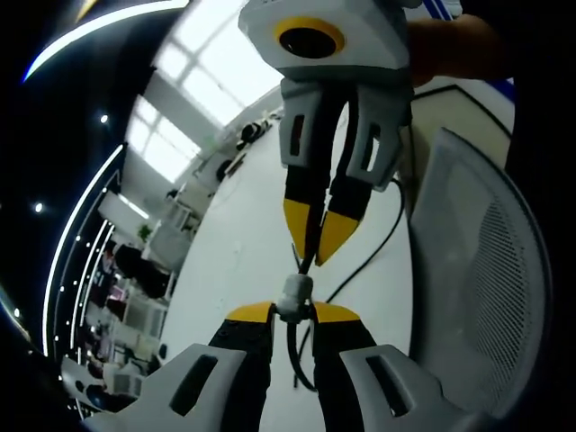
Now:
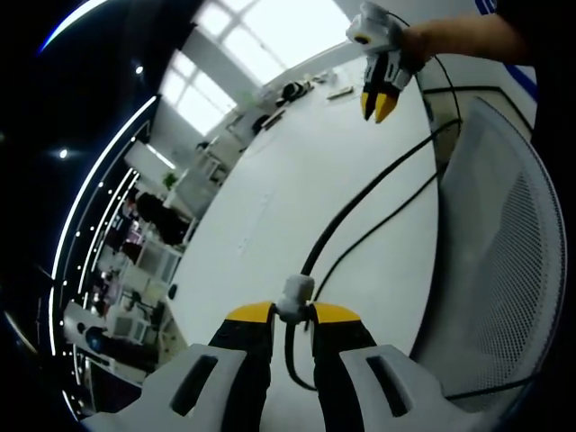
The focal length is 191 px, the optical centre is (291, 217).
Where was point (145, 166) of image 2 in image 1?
[119, 218]
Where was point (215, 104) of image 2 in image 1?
[180, 150]
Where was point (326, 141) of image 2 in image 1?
hidden
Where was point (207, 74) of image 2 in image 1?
[169, 119]
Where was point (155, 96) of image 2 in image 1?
[122, 145]
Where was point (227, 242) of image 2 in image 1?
[205, 302]
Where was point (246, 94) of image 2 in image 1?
[208, 138]
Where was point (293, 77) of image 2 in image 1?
[251, 117]
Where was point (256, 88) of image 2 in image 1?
[217, 131]
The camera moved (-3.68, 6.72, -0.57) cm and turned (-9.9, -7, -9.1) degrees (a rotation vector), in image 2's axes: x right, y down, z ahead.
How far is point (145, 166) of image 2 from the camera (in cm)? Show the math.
In image 1: (119, 218)
Lens distortion: too large to triangulate
Depth ~ 377.7 cm
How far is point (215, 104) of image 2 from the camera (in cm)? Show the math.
In image 1: (180, 150)
Lens distortion: too large to triangulate
Depth ~ 277.5 cm
